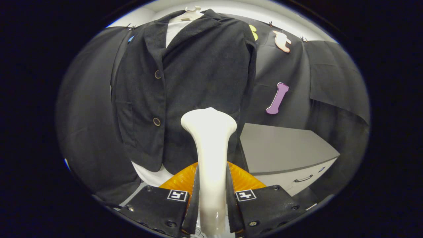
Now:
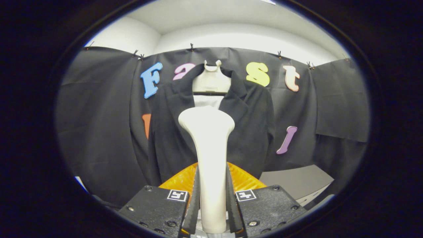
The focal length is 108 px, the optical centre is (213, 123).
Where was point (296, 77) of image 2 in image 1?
[287, 42]
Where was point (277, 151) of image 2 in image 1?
[267, 109]
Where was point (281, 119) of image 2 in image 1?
[269, 72]
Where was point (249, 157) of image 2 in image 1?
[222, 64]
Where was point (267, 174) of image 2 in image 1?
[252, 128]
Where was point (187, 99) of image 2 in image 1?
[162, 24]
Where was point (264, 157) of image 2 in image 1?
[245, 68]
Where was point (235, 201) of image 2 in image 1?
on the gripper
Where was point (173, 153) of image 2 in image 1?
[133, 68]
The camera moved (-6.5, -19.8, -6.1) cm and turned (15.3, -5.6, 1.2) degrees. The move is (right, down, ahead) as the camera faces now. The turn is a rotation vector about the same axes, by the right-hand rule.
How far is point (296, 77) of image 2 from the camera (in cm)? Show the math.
In image 1: (287, 42)
Lens distortion: too large to triangulate
Depth ~ 63.5 cm
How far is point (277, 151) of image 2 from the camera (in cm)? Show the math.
In image 1: (267, 109)
Lens distortion: too large to triangulate
Depth ~ 76.7 cm
